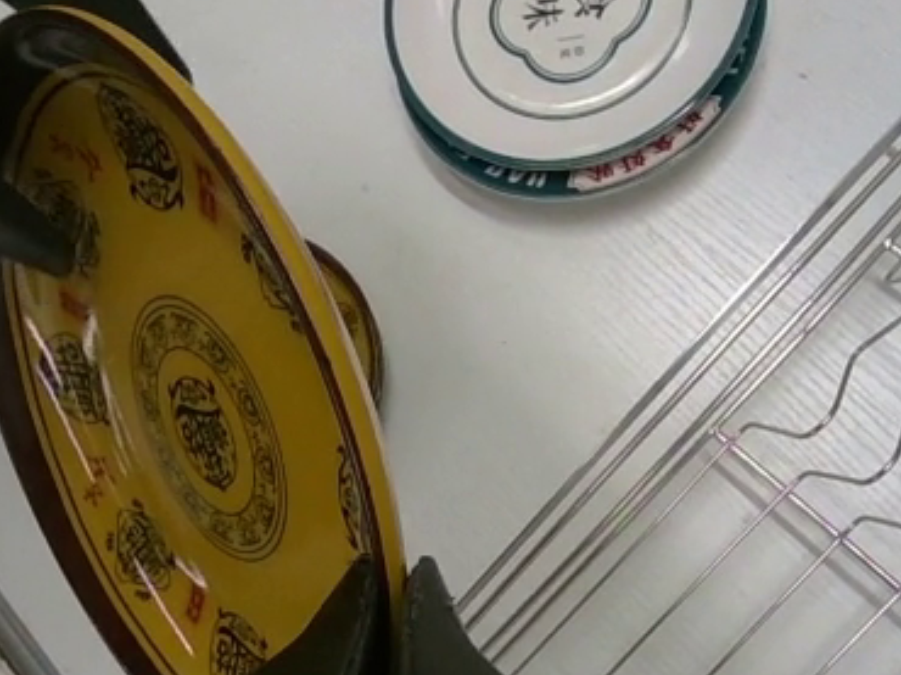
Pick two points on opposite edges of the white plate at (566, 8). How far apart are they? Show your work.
True span: about 17.7 cm
Edges: (385, 20), (748, 20)
Span in pixels = 748 - 385 = 363 px
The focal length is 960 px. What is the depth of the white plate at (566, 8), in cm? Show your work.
Distance from the camera = focal length * true span / span in pixels = 960 * 17.7 / 363 = 46.8 cm
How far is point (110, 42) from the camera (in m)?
0.146
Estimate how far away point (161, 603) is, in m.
0.227
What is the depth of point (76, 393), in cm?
22.5
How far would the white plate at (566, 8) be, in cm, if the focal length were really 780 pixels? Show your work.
Distance from the camera = focal length * true span / span in pixels = 780 * 17.7 / 363 = 38.0 cm
